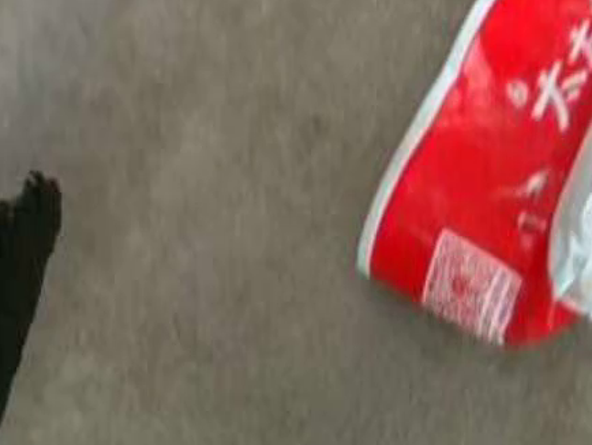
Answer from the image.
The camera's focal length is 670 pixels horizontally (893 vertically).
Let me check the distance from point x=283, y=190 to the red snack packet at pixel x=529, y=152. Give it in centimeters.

11.1

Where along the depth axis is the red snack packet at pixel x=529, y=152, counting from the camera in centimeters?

28.1

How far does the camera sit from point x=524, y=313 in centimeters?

27.0

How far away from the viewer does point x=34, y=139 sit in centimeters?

33.7

